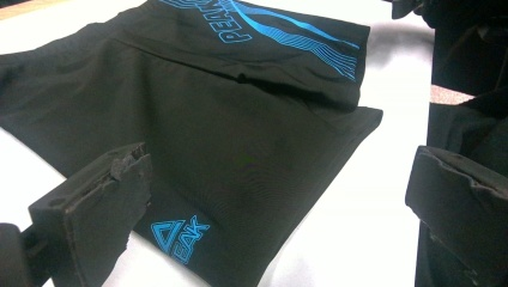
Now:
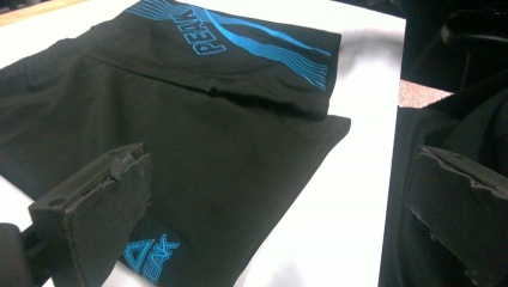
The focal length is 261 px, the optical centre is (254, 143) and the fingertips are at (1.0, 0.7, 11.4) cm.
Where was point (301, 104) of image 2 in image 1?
[331, 94]
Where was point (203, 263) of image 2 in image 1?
[234, 247]
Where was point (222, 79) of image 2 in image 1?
[250, 66]
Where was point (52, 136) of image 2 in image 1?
[81, 116]
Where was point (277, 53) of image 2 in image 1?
[305, 43]
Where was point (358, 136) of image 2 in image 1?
[391, 129]
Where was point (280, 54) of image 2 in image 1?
[308, 44]
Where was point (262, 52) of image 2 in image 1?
[290, 41]
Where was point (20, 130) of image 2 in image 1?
[51, 109]
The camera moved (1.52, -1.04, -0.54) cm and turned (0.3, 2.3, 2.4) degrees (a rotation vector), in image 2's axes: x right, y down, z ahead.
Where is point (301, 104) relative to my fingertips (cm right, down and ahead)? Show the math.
Same point in image 1: (331, 94)
Lens distortion: small
With the camera's turn undone = (331, 94) rotated by (-0.3, -2.3, -2.4) degrees = (318, 93)
Disparity in x = 318 - 301 = 17 px
Pixels from centre = 318 - 254 = 64 px
Depth = (focal length * move right - pixels from centre * move ahead) / disparity = (261 * 1.52 - 64 * (-0.54)) / 17 = (396.72 - (-34.56)) / 17 = 431.28 / 17 = 25.4 cm
Right of the camera = (x - centre x) * depth / focal length = (301 - 254) * 25.4 / 261 = 4.6 cm
Down from the camera = (y - centre y) * depth / focal length = (104 - 143) * 25.4 / 261 = -3.8 cm
Offset = (right, down, depth) - fingertips = (4.6, -3.8, 25.4) - (1.0, 0.7, 11.4) = (3.6, -4.5, 14.0) cm
Between the fingers? no
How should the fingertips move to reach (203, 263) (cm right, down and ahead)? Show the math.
Same point in image 1: (234, 247)
Lens distortion: small
With the camera's turn undone = (234, 247) rotated by (-0.3, -2.3, -2.4) degrees = (228, 250)
Disparity in x = 228 - 203 = 25 px
Pixels from centre = 228 - 254 = -26 px
Depth = (focal length * move right - pixels from centre * move ahead) / disparity = (261 * 1.52 - (-26) * (-0.54)) / 25 = (396.72 - 14.04) / 25 = 382.68 / 25 = 15.3 cm
Right of the camera = (x - centre x) * depth / focal length = (203 - 254) * 15.3 / 261 = -3.0 cm
Down from the camera = (y - centre y) * depth / focal length = (263 - 143) * 15.3 / 261 = 7.0 cm
Offset = (right, down, depth) - fingertips = (-3.0, 7.0, 15.3) - (1.0, 0.7, 11.4) = (-4.0, 6.3, 3.9) cm
Between the fingers? no
